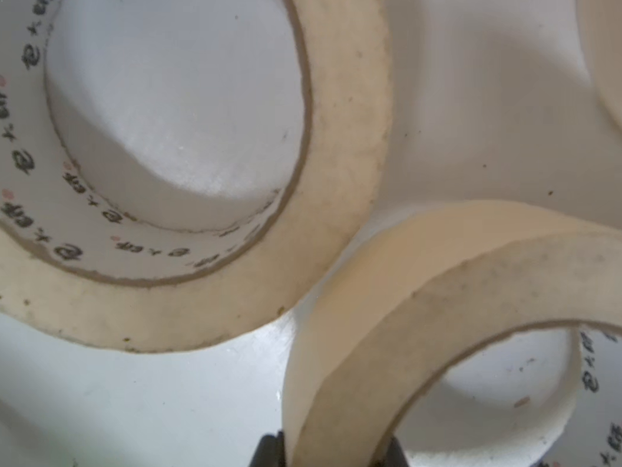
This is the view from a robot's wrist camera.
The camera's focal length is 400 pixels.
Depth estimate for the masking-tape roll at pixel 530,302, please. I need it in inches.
2.9 inches

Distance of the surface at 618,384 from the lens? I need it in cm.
10.7 centimetres

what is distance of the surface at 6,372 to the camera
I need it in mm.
146 millimetres

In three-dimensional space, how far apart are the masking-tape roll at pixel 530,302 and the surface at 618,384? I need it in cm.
6.0 centimetres

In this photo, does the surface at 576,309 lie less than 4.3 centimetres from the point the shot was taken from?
no

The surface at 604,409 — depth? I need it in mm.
113 millimetres

